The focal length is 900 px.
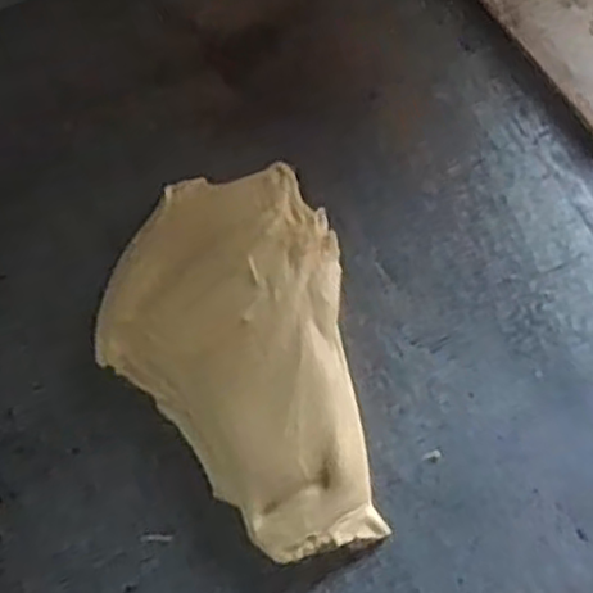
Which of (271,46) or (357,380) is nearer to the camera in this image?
(357,380)

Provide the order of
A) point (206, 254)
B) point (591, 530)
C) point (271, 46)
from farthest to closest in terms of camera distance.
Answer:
point (271, 46) > point (206, 254) > point (591, 530)

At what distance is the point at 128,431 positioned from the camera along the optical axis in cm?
53.1

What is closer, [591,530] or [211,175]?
[591,530]

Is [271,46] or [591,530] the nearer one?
[591,530]

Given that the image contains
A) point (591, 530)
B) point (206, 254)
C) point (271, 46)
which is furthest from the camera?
point (271, 46)

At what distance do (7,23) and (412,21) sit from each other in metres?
0.263

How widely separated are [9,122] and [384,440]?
305 millimetres

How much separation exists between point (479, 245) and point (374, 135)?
103mm

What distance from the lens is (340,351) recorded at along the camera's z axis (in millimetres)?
527

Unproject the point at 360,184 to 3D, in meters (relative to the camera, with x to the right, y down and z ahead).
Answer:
(0.041, -0.071, 0.567)

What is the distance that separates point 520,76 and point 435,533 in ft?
0.965

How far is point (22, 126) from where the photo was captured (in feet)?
1.922

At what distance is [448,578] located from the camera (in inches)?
19.12

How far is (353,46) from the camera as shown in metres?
0.602

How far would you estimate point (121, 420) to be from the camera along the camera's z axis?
1.750 ft

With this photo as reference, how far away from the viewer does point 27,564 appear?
515mm

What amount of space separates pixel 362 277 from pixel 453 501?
5.52 inches

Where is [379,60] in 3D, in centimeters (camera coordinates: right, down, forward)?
(5.6, -15.9, 59.5)

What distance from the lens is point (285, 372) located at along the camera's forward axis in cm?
51.0

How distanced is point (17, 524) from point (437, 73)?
0.367 meters

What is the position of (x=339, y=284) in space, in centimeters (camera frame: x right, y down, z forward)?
(2.7, -0.8, 54.2)

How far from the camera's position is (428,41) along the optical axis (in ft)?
1.952
